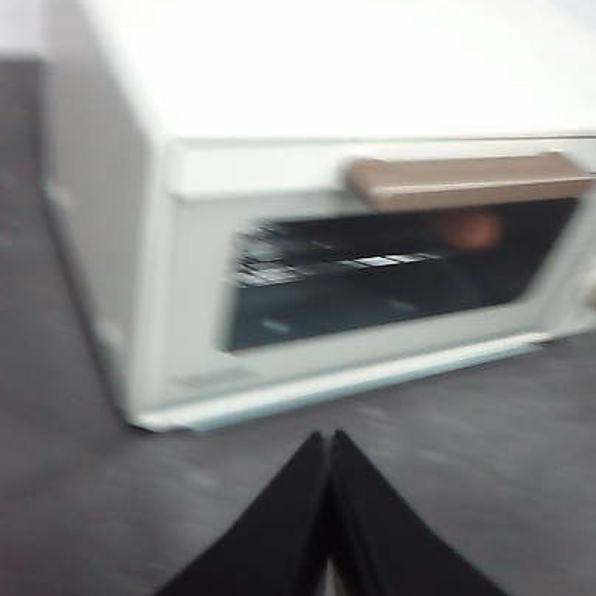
Distance from the claw tips to the handle at (404, 185) is estimated at 179 mm.
The separation between the fingertips and the cream boxy toaster oven at (337, 177) measures 186 mm.
